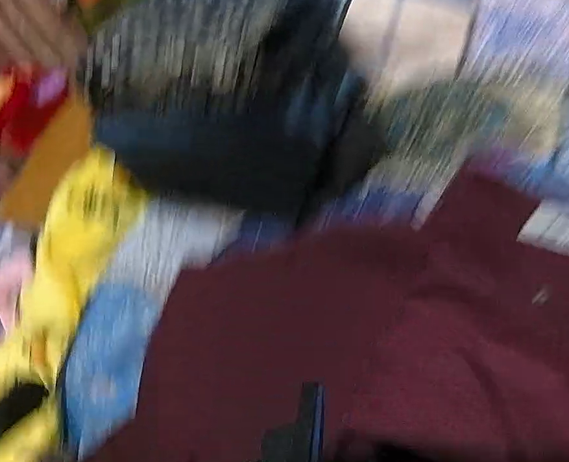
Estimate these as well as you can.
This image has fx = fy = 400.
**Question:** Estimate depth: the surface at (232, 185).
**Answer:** 38.5cm

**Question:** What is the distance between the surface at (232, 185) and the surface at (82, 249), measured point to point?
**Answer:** 19.4cm

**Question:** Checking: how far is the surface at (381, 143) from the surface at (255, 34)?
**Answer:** 15.9cm

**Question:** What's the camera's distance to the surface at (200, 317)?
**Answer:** 28.2cm

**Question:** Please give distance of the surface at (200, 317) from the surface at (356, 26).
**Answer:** 42.0cm

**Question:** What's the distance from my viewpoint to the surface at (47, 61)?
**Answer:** 133.4cm

